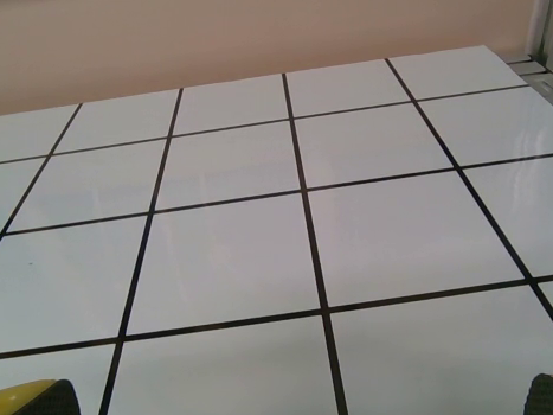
| distant one of the spot at pixel (533, 208), the spot at pixel (207, 88) | spot at pixel (207, 88) |
| distant one of the spot at pixel (424, 343), the spot at pixel (120, 236) | spot at pixel (120, 236) |
| distant one of the spot at pixel (222, 43), the spot at pixel (27, 199) | spot at pixel (222, 43) |
| estimated depth of the spot at pixel (475, 131) (inches) | 13.0 |
| range the spot at pixel (533, 208) to the spot at pixel (207, 88) (inches) | 12.1 |
| the spot at pixel (120, 236) to the spot at pixel (424, 343) straight line (inches) | 7.5 |
| spatial distance the spot at pixel (27, 199) to the spot at pixel (475, 131) (inches) | 12.7 |
